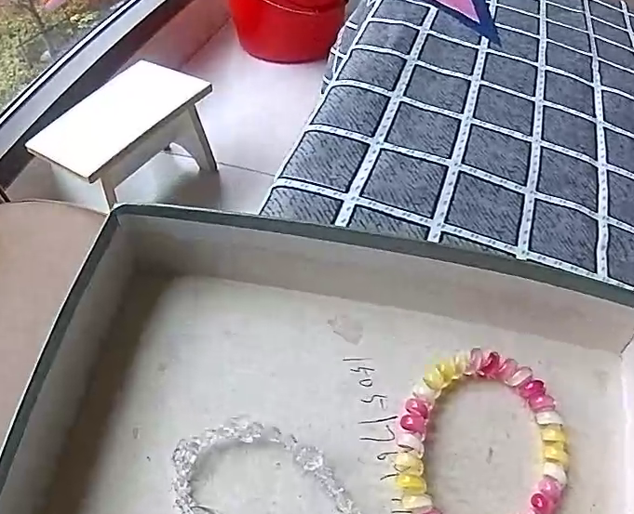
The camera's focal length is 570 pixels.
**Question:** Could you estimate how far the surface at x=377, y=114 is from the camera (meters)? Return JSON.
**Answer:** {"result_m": 0.297}

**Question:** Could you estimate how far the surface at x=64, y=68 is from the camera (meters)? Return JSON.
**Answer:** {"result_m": 1.020}

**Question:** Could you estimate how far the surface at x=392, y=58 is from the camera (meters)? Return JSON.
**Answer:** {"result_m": 0.331}

